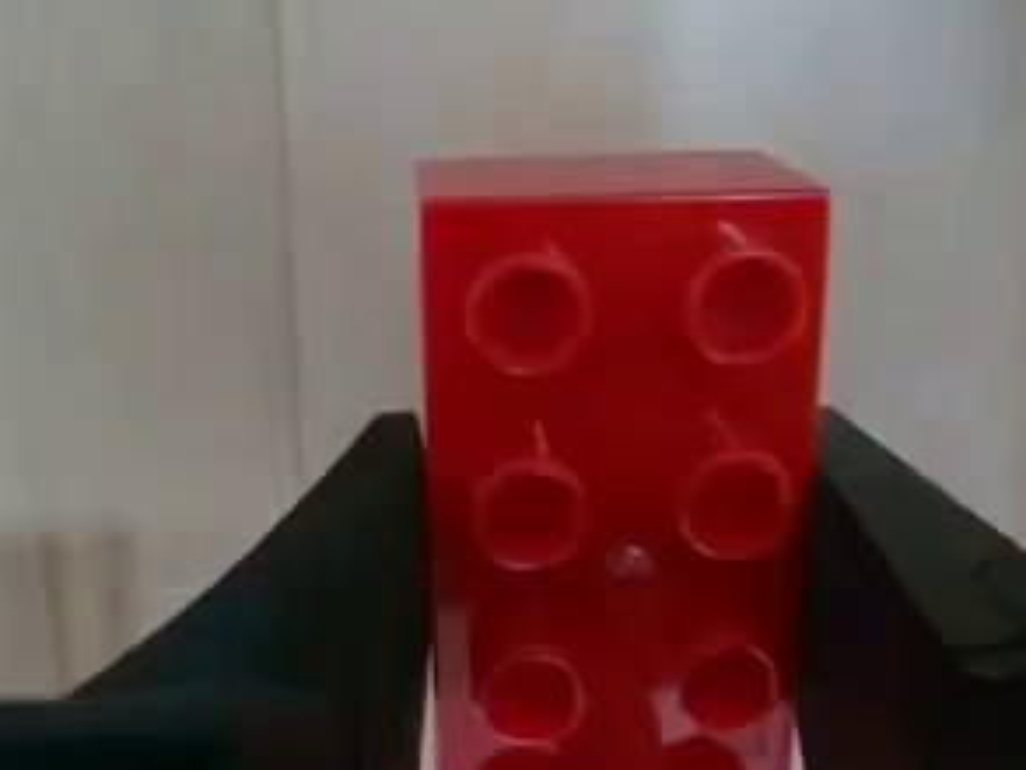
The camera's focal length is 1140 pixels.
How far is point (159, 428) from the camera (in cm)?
14.0
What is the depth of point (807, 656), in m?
0.07
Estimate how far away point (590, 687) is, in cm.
9.0
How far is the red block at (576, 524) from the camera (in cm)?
8.7
